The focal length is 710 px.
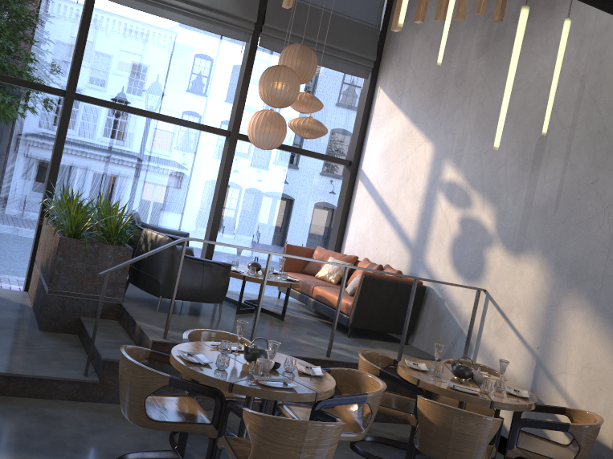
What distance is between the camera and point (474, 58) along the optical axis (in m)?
7.97

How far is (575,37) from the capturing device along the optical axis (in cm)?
661

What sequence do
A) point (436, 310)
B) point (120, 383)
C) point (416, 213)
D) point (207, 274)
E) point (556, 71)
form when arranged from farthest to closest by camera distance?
point (416, 213), point (436, 310), point (207, 274), point (556, 71), point (120, 383)

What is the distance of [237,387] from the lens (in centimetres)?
417

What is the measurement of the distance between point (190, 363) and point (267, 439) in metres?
0.90

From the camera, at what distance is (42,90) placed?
818cm

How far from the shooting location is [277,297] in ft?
31.7

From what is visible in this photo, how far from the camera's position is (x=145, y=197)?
8.97m

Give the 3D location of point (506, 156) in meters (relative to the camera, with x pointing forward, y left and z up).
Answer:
(7.21, -2.03, 0.75)

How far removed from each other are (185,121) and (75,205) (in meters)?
2.20

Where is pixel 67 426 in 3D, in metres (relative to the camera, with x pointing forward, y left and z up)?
(5.01, 1.66, -1.37)

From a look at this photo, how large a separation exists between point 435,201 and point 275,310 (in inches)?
89.4

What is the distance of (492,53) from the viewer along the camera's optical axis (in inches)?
303

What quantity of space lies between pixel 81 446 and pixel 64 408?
28.3 inches

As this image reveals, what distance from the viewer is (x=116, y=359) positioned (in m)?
5.63

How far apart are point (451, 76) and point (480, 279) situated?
2526mm

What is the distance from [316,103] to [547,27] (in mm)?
2697

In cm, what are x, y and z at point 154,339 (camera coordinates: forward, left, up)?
(576, 122, -88)

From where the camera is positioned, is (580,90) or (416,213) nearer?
(580,90)

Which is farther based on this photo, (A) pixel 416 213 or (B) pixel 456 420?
(A) pixel 416 213

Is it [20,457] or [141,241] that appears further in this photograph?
[141,241]

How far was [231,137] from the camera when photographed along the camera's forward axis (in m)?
9.13

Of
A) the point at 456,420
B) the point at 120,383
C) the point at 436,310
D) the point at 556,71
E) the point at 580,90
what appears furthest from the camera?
the point at 436,310
